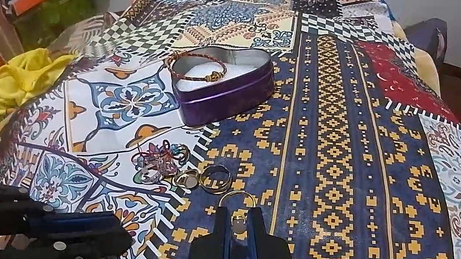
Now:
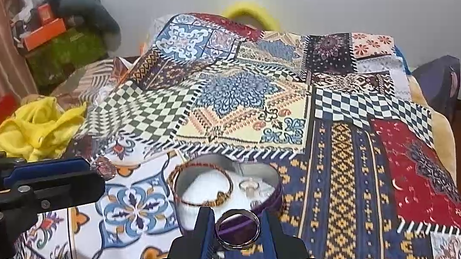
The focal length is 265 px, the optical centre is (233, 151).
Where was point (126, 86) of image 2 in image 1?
[120, 23]
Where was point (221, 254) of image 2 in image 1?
[216, 123]
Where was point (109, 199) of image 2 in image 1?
[106, 94]
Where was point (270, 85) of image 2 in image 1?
[259, 9]
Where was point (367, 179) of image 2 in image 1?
[353, 71]
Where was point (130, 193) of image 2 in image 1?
[126, 91]
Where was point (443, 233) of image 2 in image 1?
[431, 117]
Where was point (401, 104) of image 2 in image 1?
[384, 35]
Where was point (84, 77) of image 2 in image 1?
[74, 34]
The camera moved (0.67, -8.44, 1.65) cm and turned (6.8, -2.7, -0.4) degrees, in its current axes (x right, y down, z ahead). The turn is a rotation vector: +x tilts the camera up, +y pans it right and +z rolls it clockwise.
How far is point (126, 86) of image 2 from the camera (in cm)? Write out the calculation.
Match in image 1: (120, 23)
Lens distortion: too large to triangulate
Depth by eye ≈ 52.2 cm
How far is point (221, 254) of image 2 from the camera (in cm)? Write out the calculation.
Match in image 1: (216, 123)
Lens distortion: too large to triangulate
Depth by eye ≈ 21.4 cm
